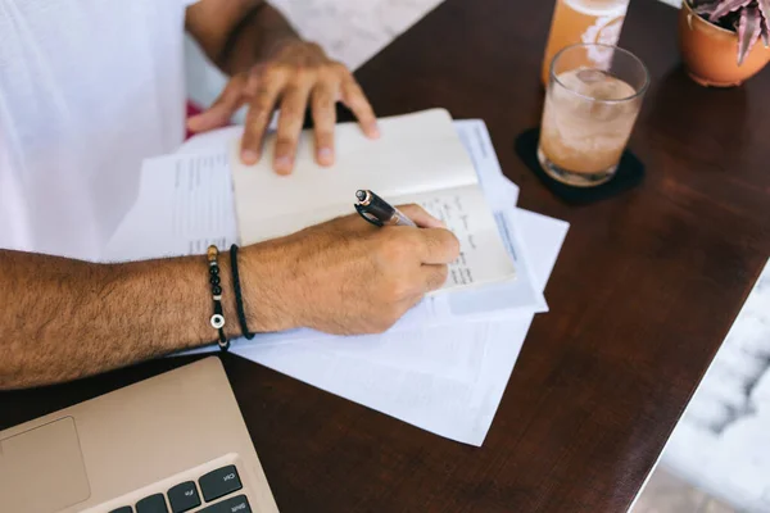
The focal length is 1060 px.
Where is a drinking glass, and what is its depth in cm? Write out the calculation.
Pixel: (589, 112)
Endpoints: (567, 184), (610, 45)
Apparent size = √((610 − 567)² + (184 − 45)²) = 145 px
Real size ≈ 10.7 cm
Depth = focal length × real size / apparent size = 1060 × 10.7 / 145 = 78.2 cm
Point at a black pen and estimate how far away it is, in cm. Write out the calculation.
Pixel: (379, 210)
Endpoints: (356, 198), (416, 226)
Apparent size = √((416 − 356)² + (226 − 198)²) = 66 px
Real size ≈ 4.3 cm
Depth = focal length × real size / apparent size = 1060 × 4.3 / 66 = 69.1 cm
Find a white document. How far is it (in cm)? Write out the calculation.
Pixel: (420, 385)
Endpoints: (245, 357), (530, 321)
Apparent size = √((530 − 245)² + (357 − 321)²) = 287 px
Real size ≈ 18.6 cm
Depth = focal length × real size / apparent size = 1060 × 18.6 / 287 = 68.7 cm
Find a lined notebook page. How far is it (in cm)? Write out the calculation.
Pixel: (388, 173)
Endpoints: (234, 171), (485, 201)
Apparent size = √((485 − 234)² + (201 − 171)²) = 253 px
Real size ≈ 18.9 cm
Depth = focal length × real size / apparent size = 1060 × 18.9 / 253 = 79.2 cm
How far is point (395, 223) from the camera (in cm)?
71.1
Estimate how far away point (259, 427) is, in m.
0.662
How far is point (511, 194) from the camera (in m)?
0.793
